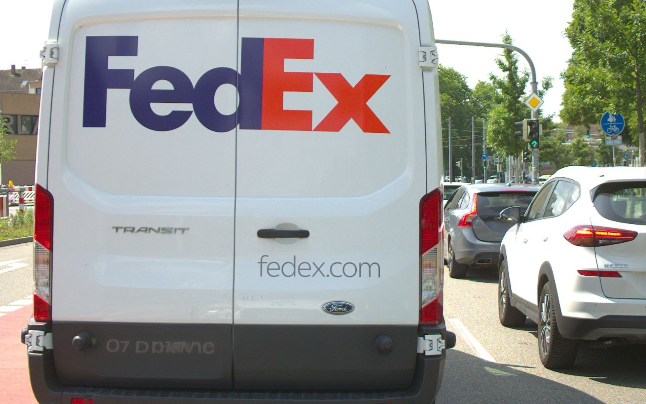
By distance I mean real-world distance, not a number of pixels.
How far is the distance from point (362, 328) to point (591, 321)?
3.84 metres

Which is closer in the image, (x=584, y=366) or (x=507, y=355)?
(x=584, y=366)

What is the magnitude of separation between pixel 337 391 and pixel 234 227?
87 cm

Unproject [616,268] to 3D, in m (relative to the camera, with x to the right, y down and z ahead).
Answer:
(2.19, 0.52, 8.52)

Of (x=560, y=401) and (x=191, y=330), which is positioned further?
(x=560, y=401)

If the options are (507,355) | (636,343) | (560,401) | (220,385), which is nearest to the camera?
(220,385)

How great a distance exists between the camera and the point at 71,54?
535 centimetres

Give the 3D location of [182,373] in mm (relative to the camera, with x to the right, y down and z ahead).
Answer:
(-625, 788, 5222)

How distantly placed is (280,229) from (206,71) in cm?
80

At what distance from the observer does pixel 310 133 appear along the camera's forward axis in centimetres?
530

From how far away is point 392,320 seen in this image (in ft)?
17.1

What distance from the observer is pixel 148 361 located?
5254 millimetres

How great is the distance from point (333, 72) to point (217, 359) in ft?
4.61

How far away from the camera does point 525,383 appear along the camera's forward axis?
8808 millimetres

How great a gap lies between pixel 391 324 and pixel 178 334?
963 millimetres

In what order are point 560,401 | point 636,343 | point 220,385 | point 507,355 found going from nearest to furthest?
point 220,385
point 560,401
point 636,343
point 507,355

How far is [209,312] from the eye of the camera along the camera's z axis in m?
5.22

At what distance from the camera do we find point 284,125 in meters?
5.29

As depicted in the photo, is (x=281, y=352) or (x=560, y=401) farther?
(x=560, y=401)

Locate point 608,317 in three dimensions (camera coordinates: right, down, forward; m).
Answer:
(2.13, 0.88, 8.54)

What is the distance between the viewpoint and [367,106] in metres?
5.29

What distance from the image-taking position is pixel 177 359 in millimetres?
5233

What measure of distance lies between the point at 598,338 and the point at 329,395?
13.1 ft
